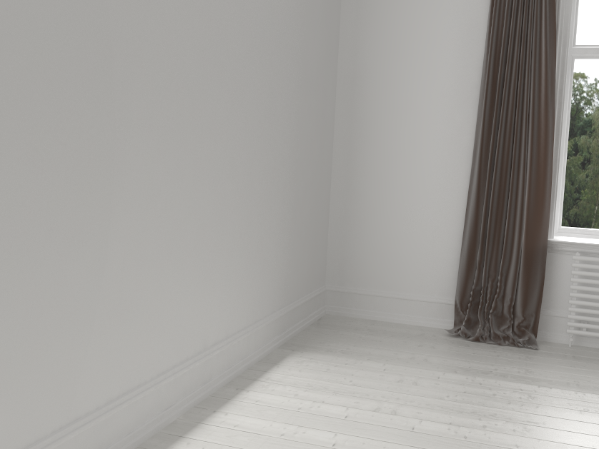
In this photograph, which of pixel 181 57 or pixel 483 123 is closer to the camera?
pixel 181 57

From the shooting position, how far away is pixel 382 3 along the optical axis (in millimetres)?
4377

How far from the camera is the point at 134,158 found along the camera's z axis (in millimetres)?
2218

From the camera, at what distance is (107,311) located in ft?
7.05

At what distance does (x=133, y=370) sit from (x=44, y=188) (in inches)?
32.4

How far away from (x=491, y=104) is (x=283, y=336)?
6.57ft

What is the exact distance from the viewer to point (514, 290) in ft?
13.4

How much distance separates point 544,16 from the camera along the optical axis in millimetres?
3935

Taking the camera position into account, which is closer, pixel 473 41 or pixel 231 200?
pixel 231 200

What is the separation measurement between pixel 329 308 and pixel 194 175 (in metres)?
2.25

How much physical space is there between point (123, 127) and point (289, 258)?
1.88m

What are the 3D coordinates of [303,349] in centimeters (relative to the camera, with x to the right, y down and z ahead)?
(2, 73, 370)

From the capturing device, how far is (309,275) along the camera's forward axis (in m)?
4.26

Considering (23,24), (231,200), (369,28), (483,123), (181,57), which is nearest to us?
(23,24)

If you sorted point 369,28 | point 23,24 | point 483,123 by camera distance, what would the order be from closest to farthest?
point 23,24 → point 483,123 → point 369,28

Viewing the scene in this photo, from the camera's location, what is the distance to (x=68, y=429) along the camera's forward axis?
2.00 m

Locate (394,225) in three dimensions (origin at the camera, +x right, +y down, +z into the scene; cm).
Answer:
(67, 0, 445)

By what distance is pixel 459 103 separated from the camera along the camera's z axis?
13.9 feet

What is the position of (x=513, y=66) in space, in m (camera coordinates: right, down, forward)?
(1.38, -1.02, 4.03)

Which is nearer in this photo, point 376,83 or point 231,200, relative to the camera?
point 231,200

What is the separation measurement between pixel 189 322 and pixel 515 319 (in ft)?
7.68

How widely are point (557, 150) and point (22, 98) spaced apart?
3.41 m

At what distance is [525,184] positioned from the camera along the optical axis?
4.05 m
